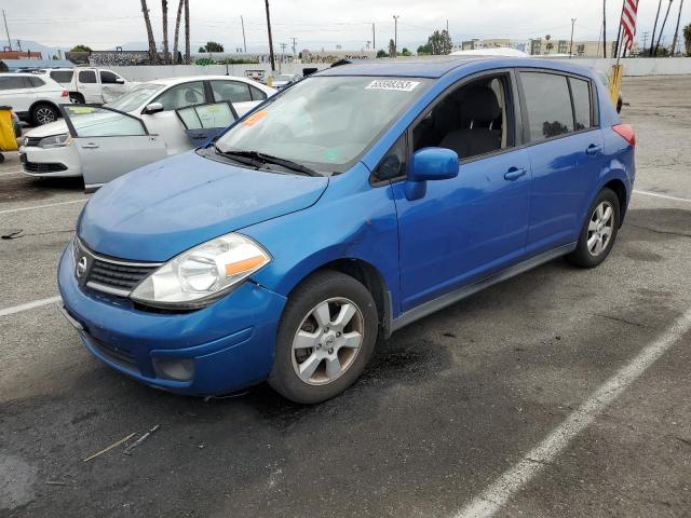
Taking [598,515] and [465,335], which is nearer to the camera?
[598,515]

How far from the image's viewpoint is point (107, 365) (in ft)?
9.30

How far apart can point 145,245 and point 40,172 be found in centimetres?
672

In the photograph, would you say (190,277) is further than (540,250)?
No

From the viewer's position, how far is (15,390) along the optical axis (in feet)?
10.6

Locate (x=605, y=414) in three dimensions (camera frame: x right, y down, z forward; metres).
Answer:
(1.32, 0.79, 2.94)

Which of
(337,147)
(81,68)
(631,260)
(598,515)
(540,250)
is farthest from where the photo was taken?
(81,68)

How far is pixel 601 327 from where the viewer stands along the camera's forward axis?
3920 mm

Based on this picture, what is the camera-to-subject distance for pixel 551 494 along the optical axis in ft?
7.87

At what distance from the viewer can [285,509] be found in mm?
2324

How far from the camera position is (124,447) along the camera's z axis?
272cm

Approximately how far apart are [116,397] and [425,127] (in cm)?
234

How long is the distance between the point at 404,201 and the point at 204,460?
1631mm

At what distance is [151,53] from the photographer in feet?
144

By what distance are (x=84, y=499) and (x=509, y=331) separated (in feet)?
8.76

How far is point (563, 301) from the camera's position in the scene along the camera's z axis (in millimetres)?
4348

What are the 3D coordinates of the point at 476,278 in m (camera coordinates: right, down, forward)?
(0.84, 0.13, 3.71)

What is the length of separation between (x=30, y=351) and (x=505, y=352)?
2980 millimetres

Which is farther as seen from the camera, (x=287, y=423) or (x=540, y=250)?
(x=540, y=250)

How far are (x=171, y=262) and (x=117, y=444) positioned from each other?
0.93m

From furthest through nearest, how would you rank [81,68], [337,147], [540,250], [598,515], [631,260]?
1. [81,68]
2. [631,260]
3. [540,250]
4. [337,147]
5. [598,515]

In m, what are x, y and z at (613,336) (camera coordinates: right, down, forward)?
(1.76, 0.51, 3.79)

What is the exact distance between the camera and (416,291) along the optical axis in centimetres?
332
